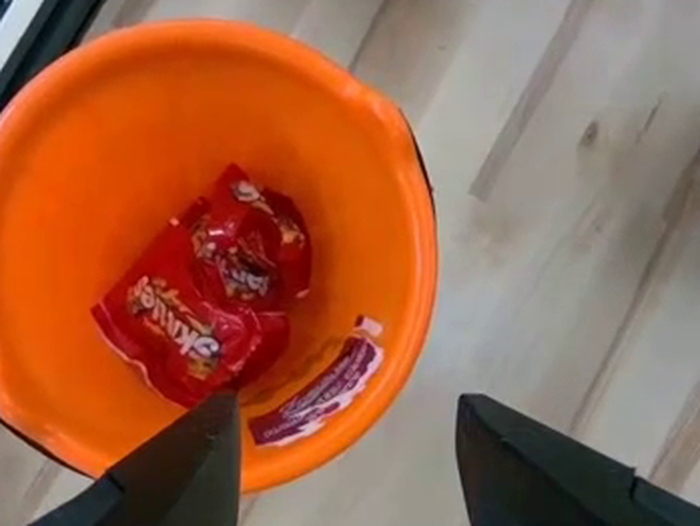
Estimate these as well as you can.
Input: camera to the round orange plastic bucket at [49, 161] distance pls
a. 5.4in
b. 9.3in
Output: b
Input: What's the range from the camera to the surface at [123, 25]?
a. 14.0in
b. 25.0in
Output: a
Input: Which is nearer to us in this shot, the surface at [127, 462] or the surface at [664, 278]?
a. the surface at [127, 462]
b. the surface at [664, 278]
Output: a
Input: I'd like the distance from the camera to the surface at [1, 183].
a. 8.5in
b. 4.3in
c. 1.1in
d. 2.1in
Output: a
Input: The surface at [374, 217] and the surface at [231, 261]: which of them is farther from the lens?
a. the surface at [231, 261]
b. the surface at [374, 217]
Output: a
